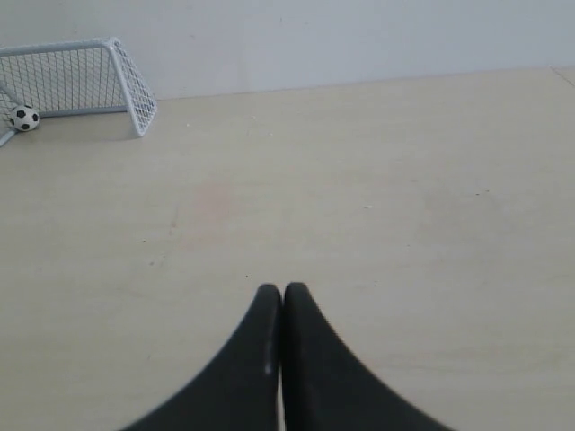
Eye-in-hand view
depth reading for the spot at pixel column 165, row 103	26.1 inches
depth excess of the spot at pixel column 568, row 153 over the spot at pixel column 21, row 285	3.1 inches
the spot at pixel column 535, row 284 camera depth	12.8 inches
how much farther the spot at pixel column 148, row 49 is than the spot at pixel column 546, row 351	14.1 inches
